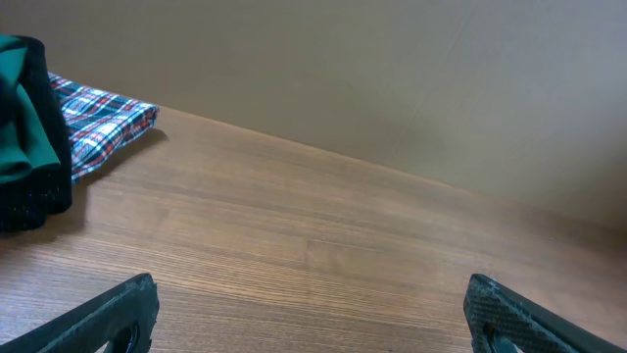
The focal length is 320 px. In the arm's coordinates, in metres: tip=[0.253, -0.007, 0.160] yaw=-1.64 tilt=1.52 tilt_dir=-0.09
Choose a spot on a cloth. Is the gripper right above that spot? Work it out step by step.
Cloth: pixel (110, 118)
Where the gripper would land: below the picture
Gap right in the picture ≈ -0.230 m
Gap up in the picture ≈ 0.322 m
Picture right, in the arm's axes = (cos(yaw), sin(yaw)) = (cos(-1.64), sin(-1.64)) = (-0.069, -0.998)
Picture up, in the arm's axes = (-sin(yaw), cos(yaw)) = (0.998, -0.069)
Move = gap right × picture right + gap up × picture up = -0.230 × (-0.069, -0.998) + 0.322 × (0.998, -0.069) = (0.337, 0.207) m
Goal = tip + move = (0.253, -0.007) + (0.337, 0.207) = (0.590, 0.200) m
Distance to move = √(0.337² + 0.207²) = 0.395 m
Lined up (within 0.02 m)? 0.395 ≥ 0.02, so no
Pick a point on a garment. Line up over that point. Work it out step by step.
Garment: pixel (35, 197)
Where the gripper would land: below the picture
Gap right in the picture ≈ -0.197 m
Gap up in the picture ≈ 0.153 m
Picture right, in the arm's axes = (cos(yaw), sin(yaw)) = (cos(-1.64), sin(-1.64)) = (-0.069, -0.998)
Picture up, in the arm's axes = (-sin(yaw), cos(yaw)) = (0.998, -0.069)
Move = gap right × picture right + gap up × picture up = -0.197 × (-0.069, -0.998) + 0.153 × (0.998, -0.069) = (0.166, 0.186) m
Goal = tip + move = (0.253, -0.007) + (0.166, 0.186) = (0.419, 0.179) m
Distance to move = √(0.166² + 0.186²) = 0.249 m
Lined up already (within 0.02 m)? 0.249 ≥ 0.02, so no
